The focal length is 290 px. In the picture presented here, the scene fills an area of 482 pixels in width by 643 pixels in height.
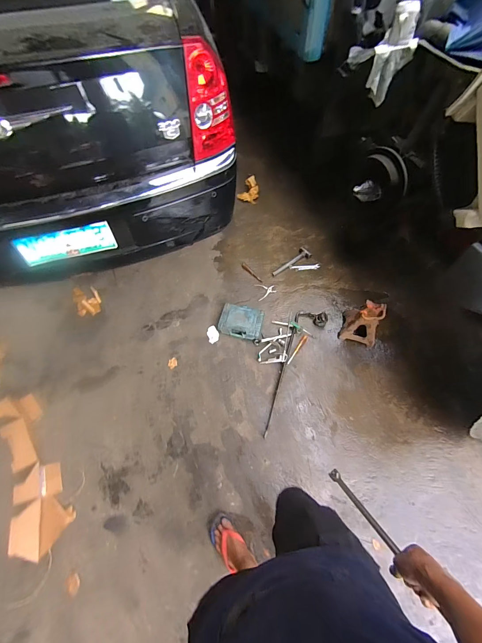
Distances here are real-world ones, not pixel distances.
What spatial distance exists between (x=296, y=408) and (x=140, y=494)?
0.779m

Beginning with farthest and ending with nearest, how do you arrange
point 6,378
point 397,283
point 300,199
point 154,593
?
point 300,199 > point 397,283 > point 6,378 > point 154,593

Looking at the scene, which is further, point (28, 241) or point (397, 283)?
point (397, 283)

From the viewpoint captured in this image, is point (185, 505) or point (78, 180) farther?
point (78, 180)

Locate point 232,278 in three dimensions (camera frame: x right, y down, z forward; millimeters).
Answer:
(-50, -258, 1733)

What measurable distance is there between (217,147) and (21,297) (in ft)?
4.622

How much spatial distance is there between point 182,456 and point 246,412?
0.348m

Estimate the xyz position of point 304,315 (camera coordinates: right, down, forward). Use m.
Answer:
(0.357, -0.034, 1.611)

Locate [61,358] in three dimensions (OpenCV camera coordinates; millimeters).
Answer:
(-943, 197, 1506)

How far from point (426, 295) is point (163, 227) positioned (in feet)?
5.162

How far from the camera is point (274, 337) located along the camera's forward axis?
5.085ft

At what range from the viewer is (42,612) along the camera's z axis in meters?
1.011

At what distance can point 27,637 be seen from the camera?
987 millimetres

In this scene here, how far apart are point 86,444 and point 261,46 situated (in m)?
2.454

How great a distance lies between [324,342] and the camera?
1.531 meters

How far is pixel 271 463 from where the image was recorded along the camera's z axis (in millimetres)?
1264

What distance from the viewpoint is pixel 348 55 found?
4.119ft

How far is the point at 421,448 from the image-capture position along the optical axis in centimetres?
126.6

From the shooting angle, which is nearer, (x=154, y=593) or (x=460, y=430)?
(x=154, y=593)

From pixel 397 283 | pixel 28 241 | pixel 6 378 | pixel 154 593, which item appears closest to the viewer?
pixel 154 593

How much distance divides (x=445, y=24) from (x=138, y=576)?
2.446 m

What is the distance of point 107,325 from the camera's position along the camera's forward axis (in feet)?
5.226

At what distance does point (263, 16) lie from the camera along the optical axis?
1.636 metres
